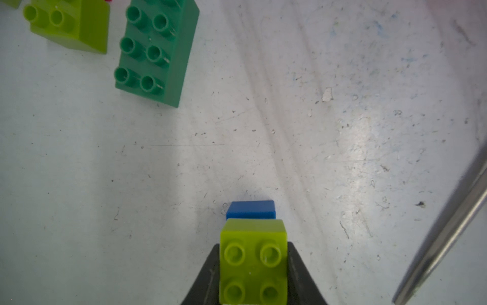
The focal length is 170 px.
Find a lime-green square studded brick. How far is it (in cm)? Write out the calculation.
Pixel: (252, 239)
Edge pixels: (219, 261), (287, 262)
Size in pixels = sqrt((287 - 219)^2 + (262 - 261)^2) = 68 px
Actual size ≈ 2.9 cm
Depth = focal length * actual size / size in pixels = 170 * 2.9 / 68 = 7.2 cm
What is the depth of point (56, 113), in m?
0.117
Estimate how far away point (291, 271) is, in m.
0.072
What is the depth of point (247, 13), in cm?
10.8
